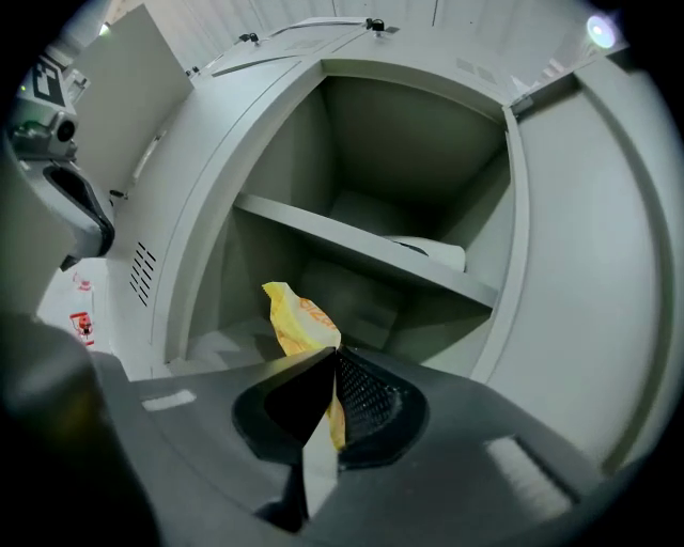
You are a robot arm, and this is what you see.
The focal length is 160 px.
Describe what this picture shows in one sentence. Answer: A gripper with dark fingers holds a yellow packet in front of an open, pale grey cabinet with a shelf inside.
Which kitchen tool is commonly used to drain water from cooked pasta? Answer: A colander
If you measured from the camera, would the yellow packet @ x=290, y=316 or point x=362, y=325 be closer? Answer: The yellow packet @ x=290, y=316, by the look of it.
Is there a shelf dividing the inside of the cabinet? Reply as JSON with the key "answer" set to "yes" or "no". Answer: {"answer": "yes"}
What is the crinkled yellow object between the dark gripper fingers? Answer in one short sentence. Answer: It is a yellow packet.
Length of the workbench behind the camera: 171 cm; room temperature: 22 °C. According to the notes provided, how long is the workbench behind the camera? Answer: 171 cm
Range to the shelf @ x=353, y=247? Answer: Depth: 147 millimetres.
